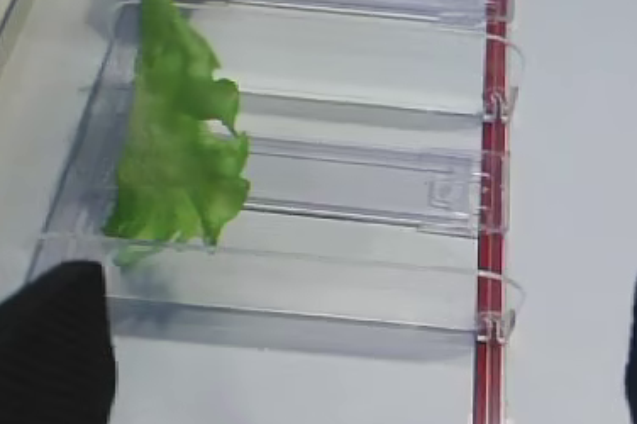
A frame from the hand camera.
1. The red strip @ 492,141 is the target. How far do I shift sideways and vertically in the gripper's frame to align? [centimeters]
right: 5.4 cm / down: 6.7 cm
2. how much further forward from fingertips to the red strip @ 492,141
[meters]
approximately 0.247 m
